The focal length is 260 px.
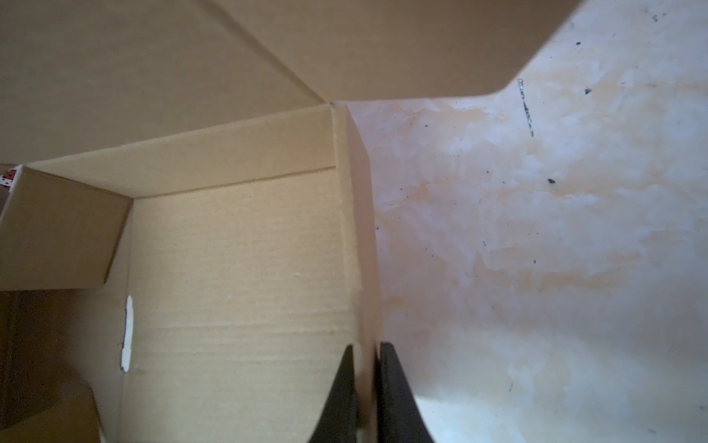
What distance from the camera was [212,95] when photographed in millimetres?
67

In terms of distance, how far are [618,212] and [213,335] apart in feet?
0.76

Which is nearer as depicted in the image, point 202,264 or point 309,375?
point 309,375

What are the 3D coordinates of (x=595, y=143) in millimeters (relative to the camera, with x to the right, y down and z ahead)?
(145, -44, 148)

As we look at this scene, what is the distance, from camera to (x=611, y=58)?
0.15m

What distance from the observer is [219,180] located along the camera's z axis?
0.14 meters

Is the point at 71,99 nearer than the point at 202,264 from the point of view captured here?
Yes

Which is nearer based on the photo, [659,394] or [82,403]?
[659,394]

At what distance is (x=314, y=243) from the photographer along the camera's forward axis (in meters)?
0.14

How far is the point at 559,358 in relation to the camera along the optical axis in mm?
136

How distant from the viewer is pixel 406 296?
0.568 feet

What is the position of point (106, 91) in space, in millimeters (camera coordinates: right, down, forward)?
(-59, -29, 64)

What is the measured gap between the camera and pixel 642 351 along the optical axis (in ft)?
0.41

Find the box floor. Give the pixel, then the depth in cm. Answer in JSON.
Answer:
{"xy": [238, 268], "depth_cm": 14.7}

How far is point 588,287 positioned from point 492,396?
77 millimetres

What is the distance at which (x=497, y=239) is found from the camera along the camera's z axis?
15.8 cm

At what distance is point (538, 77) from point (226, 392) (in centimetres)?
26.1

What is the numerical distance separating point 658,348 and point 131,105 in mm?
231
